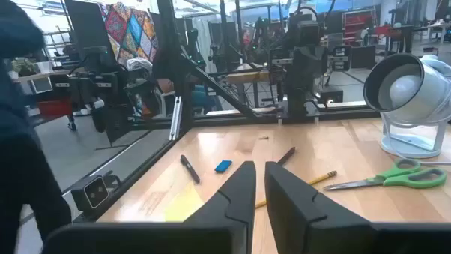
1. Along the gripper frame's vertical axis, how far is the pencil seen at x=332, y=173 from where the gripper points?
16.7 cm down
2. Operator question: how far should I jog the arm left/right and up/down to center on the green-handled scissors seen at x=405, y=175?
26.4 cm to the right / 15.1 cm down
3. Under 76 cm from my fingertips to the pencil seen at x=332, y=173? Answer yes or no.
yes
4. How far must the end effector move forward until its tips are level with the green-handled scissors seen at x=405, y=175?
25.3 cm
